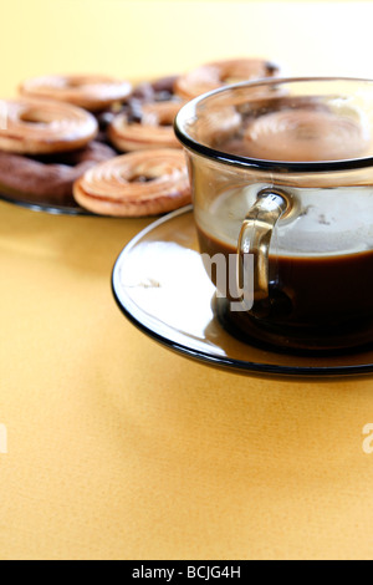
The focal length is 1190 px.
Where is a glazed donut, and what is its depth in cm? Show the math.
Location: (136, 184)
Edges: (73, 194), (188, 177)
Apparent size = sqrt((188 - 73)^2 + (194 - 177)^2) = 116 px
True size: about 5.6 cm
Distance from the camera = focal length * true size / apparent size = 1190 * 5.6 / 116 = 57.4 cm
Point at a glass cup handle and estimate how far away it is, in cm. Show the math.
Location: (260, 247)
Edges: (250, 311), (269, 188)
Apparent size = sqrt((269 - 250)^2 + (311 - 188)^2) = 124 px
True size: about 4.4 cm
Distance from the camera = focal length * true size / apparent size = 1190 * 4.4 / 124 = 42.2 cm
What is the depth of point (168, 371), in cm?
46.6
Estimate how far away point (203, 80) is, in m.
0.710
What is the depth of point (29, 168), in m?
0.595
